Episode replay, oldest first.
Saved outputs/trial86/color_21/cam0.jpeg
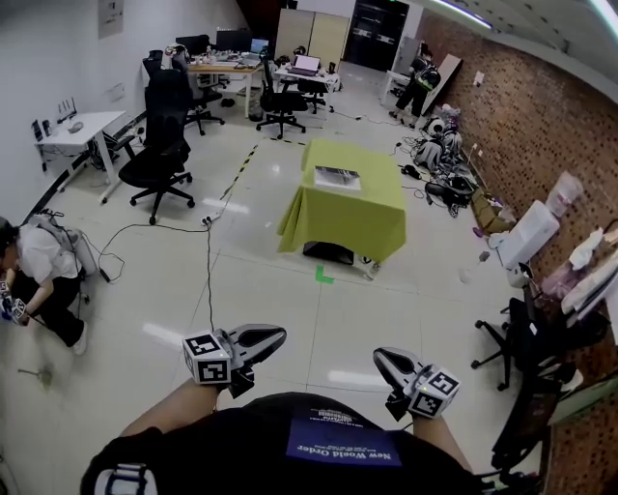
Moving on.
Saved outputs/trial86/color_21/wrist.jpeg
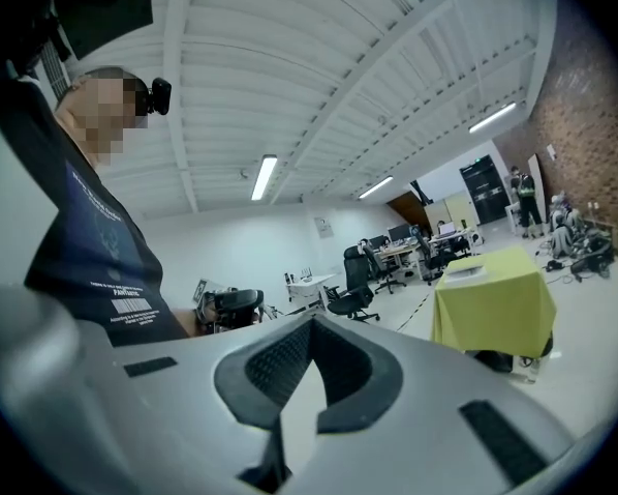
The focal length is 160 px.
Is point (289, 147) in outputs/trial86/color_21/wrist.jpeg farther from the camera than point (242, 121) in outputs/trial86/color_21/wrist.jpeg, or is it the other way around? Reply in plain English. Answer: Point (289, 147) in outputs/trial86/color_21/wrist.jpeg is the farther one.
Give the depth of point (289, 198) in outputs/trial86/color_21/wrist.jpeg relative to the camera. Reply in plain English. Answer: Point (289, 198) in outputs/trial86/color_21/wrist.jpeg sits about 4.04 m away.
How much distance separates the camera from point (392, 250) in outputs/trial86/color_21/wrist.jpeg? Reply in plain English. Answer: Its depth is about 3.40 m.
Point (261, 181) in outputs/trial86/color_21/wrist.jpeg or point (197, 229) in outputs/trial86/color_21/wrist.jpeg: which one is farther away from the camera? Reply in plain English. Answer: Point (197, 229) in outputs/trial86/color_21/wrist.jpeg is more distant.
